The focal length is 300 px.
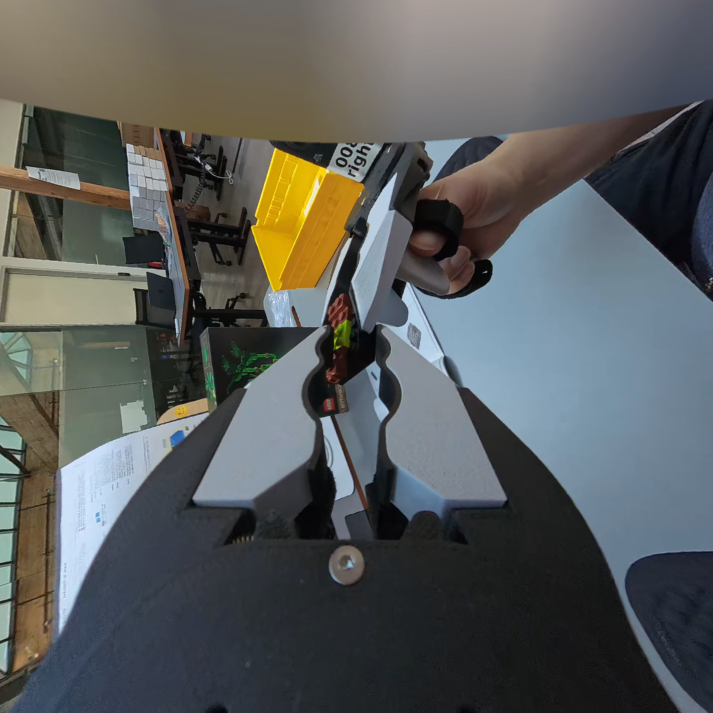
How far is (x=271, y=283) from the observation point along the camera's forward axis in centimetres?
66.6

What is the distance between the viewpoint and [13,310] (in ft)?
12.397

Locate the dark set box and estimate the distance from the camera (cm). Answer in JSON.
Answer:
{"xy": [239, 362], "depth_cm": 52.5}

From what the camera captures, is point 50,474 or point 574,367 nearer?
point 574,367

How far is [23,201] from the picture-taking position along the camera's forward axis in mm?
4595

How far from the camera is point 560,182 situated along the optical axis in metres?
0.222

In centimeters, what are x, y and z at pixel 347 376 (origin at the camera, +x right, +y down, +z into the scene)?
(-0.5, 1.0, 15.3)

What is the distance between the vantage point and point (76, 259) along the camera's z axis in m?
4.514

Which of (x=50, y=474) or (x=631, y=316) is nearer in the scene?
(x=631, y=316)

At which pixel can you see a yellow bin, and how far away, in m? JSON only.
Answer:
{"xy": [305, 224], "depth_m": 0.538}

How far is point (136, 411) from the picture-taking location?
151.99 inches

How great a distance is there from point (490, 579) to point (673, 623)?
1.238 ft

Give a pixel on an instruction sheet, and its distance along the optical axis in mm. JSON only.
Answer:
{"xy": [104, 501], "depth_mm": 532}

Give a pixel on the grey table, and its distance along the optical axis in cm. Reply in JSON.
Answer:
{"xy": [540, 347], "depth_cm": 33.9}

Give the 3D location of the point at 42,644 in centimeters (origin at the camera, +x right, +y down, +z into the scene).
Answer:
(-333.7, 305.7, 317.5)

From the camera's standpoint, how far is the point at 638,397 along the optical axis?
0.906 feet

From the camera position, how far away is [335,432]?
691mm

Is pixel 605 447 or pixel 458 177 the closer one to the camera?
pixel 458 177

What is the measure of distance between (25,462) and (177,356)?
1931mm

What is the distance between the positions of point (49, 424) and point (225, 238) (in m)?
3.044

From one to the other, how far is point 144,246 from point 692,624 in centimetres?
444.4
